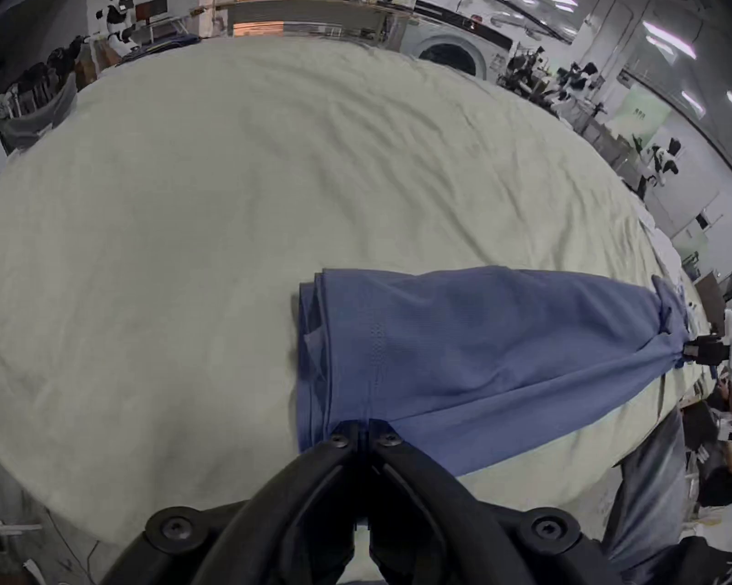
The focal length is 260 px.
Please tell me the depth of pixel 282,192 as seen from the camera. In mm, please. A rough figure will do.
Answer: The camera is 182 mm from pixel 282,192.
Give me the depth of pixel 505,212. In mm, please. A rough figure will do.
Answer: It's 244 mm away.
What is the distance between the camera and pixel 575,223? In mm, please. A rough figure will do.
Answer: Approximately 293 mm.
